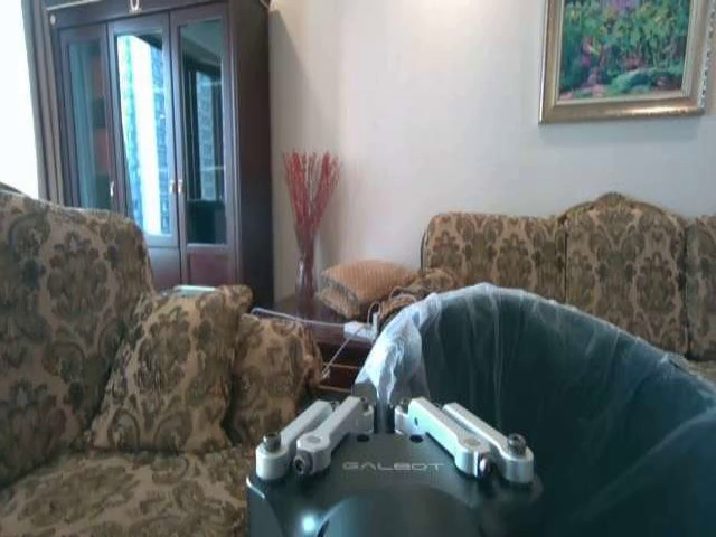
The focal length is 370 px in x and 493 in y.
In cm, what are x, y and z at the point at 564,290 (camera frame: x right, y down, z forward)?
(108.9, 8.3, 194.1)

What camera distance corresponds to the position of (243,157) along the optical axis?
2382 millimetres

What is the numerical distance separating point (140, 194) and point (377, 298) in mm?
1882

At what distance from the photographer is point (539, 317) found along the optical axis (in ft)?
0.847

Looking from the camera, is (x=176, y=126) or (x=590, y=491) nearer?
(x=590, y=491)

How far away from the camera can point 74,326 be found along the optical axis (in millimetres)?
1100

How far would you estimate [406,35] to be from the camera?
2.380m

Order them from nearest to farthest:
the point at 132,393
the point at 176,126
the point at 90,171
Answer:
the point at 132,393 < the point at 176,126 < the point at 90,171

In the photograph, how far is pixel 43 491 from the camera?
2.868ft

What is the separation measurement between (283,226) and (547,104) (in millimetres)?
1870

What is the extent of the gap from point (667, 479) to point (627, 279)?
2.007 meters

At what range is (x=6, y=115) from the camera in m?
2.544

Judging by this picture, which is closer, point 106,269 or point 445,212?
point 106,269

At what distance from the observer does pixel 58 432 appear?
101.4 centimetres

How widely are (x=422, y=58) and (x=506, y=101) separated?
22.57 inches

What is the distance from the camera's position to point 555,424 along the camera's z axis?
0.815 feet

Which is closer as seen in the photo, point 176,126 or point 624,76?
point 624,76

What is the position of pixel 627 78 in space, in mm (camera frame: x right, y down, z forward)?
(1522, -820, 2065)

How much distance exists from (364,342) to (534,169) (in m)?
1.379

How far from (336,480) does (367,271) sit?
2001mm

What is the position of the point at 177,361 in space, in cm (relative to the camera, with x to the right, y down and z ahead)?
(-55.4, 20.7, 108.2)

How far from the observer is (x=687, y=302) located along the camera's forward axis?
5.823 feet

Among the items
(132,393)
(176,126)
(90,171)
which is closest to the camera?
(132,393)
